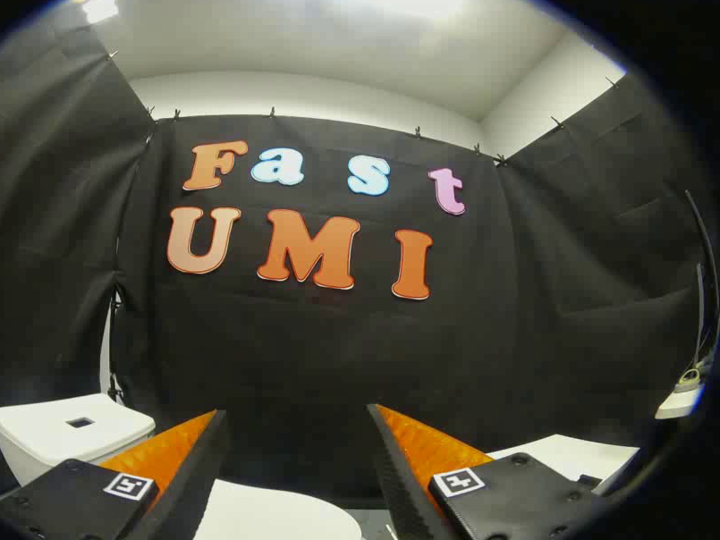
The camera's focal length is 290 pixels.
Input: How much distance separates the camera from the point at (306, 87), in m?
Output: About 1.87 meters.
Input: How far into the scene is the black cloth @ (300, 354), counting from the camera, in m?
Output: About 1.14 meters.
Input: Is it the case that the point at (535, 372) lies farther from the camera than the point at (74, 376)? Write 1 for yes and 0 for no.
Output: 1
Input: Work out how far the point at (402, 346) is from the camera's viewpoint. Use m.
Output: It's 1.21 meters away.
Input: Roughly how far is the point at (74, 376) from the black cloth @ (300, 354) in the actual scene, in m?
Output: It comes to 1.14 meters.
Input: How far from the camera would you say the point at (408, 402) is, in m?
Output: The camera is 1.18 meters from the point at (408, 402).
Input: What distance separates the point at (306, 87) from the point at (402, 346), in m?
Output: My estimate is 2.27 meters.
